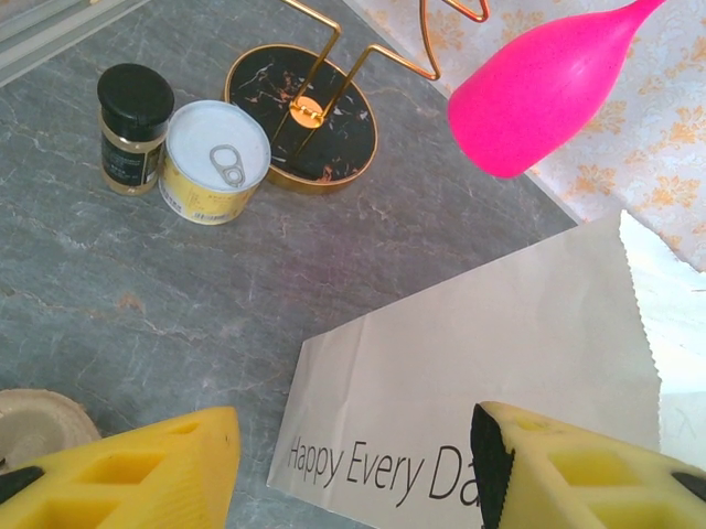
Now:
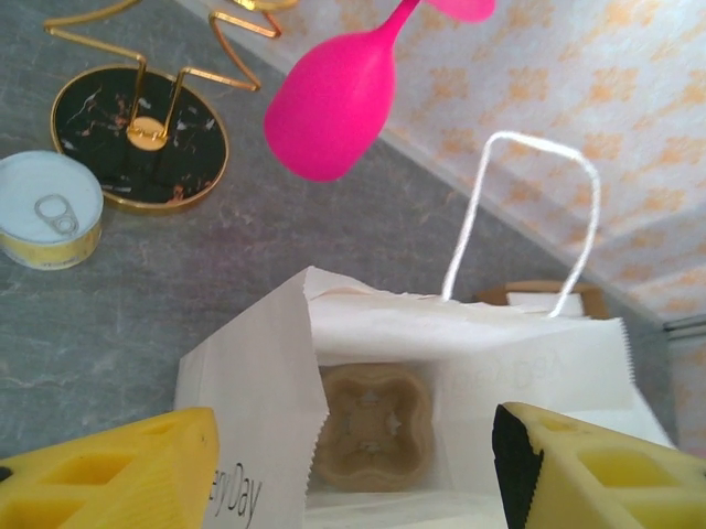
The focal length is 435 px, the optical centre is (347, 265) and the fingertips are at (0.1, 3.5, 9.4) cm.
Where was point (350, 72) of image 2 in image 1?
[581, 50]
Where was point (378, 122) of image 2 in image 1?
[588, 113]
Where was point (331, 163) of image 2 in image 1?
[513, 157]
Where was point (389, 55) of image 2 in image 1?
[631, 37]
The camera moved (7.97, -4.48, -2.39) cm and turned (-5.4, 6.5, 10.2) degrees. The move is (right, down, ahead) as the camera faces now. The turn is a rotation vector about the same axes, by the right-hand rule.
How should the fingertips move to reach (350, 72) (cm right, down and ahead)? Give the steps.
Match in image 1: (581, 50)
Lens distortion: small
With the camera's turn undone = (581, 50) rotated by (5.4, -6.5, -10.2) degrees = (487, -26)
Shift in x = 487 - 350 = 137 px
Pixels from centre = 487 - 347 = 140 px
Depth = (focal length * move right - pixels from centre * move ahead) / shift = (435 * 7.97 - 140 * (-2.39)) / 137 = (3466.95 - (-334.6)) / 137 = 3801.55 / 137 = 27.7 cm
Right of the camera = (x - centre x) * depth / focal length = (350 - 347) * 27.7 / 435 = 0.2 cm
Down from the camera = (y - centre y) * depth / focal length = (72 - 265) * 27.7 / 435 = -12.3 cm
From the fingertips = (right, down, depth) - fingertips = (0.2, -12.3, 27.7) - (0.1, 3.5, 9.4) = (0.1, -15.8, 18.3) cm
Between the fingers? no
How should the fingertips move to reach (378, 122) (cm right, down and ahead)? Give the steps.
Match in image 1: (588, 113)
Lens distortion: small
With the camera's turn undone = (588, 113) rotated by (5.4, -6.5, -10.2) degrees = (502, 38)
Shift in x = 502 - 378 = 124 px
Pixels from centre = 502 - 347 = 155 px
Depth = (focal length * move right - pixels from centre * move ahead) / shift = (435 * 7.97 - 155 * (-2.39)) / 124 = (3466.95 - (-370.45)) / 124 = 3837.4 / 124 = 30.9 cm
Right of the camera = (x - centre x) * depth / focal length = (378 - 347) * 30.9 / 435 = 2.2 cm
Down from the camera = (y - centre y) * depth / focal length = (122 - 265) * 30.9 / 435 = -10.2 cm
From the fingertips = (right, down, depth) - fingertips = (2.2, -10.2, 30.9) - (0.1, 3.5, 9.4) = (2.1, -13.7, 21.5) cm
Between the fingers? no
